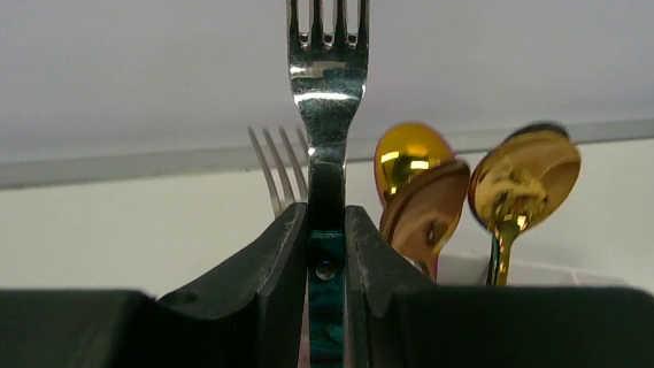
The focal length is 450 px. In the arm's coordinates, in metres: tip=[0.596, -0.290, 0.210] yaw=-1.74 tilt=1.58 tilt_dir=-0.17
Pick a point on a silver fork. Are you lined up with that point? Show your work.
Silver fork: at (329, 61)
Spot straight below the gripper: (326, 214)
Error right in the picture ≈ -0.003 m
Error up in the picture ≈ 0.024 m
Picture right, in the arm's axes = (cos(yaw), sin(yaw)) = (cos(-1.74), sin(-1.74)) = (-0.168, -0.986)
Picture up, in the arm's axes = (-sin(yaw), cos(yaw)) = (0.986, -0.168)
Move = error right · picture right + error up · picture up = -0.003 · (-0.168, -0.986) + 0.024 · (0.986, -0.168) = (0.024, -0.001) m
New position = tip + move = (0.596, -0.290) + (0.024, -0.001) = (0.620, -0.291) m
Distance to move = √(0.024² + (-0.001)²) = 0.024 m
Lined up (within 0.02 m)? 0.024 ≥ 0.02, so no
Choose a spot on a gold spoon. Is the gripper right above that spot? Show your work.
Gold spoon: at (421, 178)
Spot straight below the gripper: (326, 214)
Error right in the picture ≈ 0.031 m
Error up in the picture ≈ 0.010 m
Picture right, in the arm's axes = (cos(yaw), sin(yaw)) = (cos(-1.74), sin(-1.74)) = (-0.168, -0.986)
Picture up, in the arm's axes = (-sin(yaw), cos(yaw)) = (0.986, -0.168)
Move = error right · picture right + error up · picture up = 0.031 · (-0.168, -0.986) + 0.010 · (0.986, -0.168) = (0.005, -0.032) m
New position = tip + move = (0.596, -0.290) + (0.005, -0.032) = (0.601, -0.322) m
Distance to move = √(0.005² + (-0.032)²) = 0.032 m
Lined up (within 0.02 m)? 0.032 ≥ 0.02, so no
